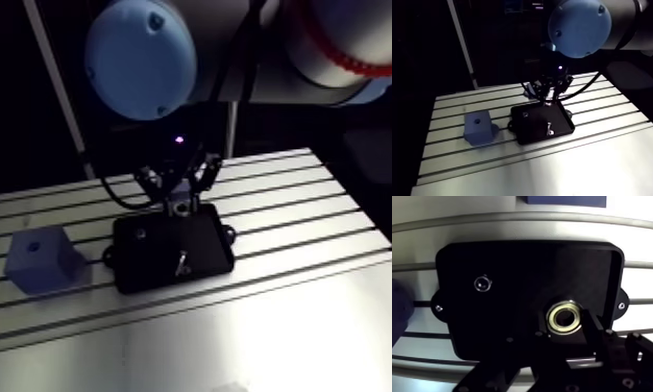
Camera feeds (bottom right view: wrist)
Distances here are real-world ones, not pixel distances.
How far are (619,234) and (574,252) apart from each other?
0.191 ft

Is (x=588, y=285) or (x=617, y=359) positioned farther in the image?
(x=588, y=285)

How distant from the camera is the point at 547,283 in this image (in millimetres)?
227

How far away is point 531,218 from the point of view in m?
0.210

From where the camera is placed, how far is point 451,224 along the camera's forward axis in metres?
0.211

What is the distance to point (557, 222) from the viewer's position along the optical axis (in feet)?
0.685

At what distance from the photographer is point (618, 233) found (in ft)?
0.692

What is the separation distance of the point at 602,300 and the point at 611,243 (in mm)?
68

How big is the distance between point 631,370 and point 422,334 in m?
0.272

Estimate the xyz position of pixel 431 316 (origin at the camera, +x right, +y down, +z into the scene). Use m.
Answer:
(-0.119, 0.029, 0.259)

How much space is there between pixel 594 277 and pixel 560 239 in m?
0.056

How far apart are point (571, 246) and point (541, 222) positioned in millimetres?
40

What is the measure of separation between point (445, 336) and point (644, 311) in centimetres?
27.7

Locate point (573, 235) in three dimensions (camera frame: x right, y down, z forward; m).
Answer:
(0.054, -0.063, 0.214)

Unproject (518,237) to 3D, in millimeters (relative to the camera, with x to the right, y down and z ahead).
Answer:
(-5, -59, 216)

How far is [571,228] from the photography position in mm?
211

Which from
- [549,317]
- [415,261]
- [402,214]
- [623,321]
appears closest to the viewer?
[549,317]

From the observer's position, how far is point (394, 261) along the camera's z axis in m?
0.227

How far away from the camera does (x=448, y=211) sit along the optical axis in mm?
203

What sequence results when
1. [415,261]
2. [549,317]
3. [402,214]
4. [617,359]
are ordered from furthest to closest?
[415,261]
[402,214]
[549,317]
[617,359]

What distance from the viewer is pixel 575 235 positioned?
214 mm

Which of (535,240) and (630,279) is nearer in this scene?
(535,240)

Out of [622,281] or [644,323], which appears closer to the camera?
[622,281]
